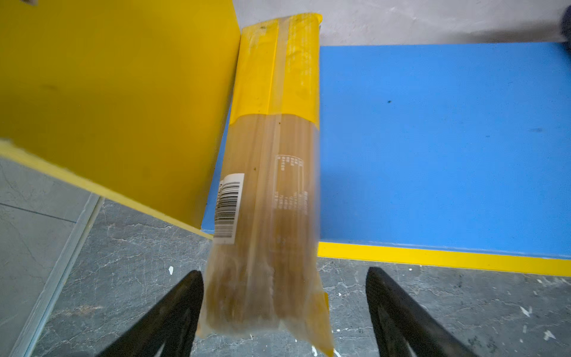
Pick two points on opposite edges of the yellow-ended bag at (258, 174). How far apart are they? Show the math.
True span ~ 24.9 cm
Endpoints: (253, 25), (265, 328)
Apparent span = sqrt((265 - 253)**2 + (328 - 25)**2) = 303 px
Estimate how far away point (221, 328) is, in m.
0.096
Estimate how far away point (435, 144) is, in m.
0.167
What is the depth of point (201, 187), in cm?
15.6
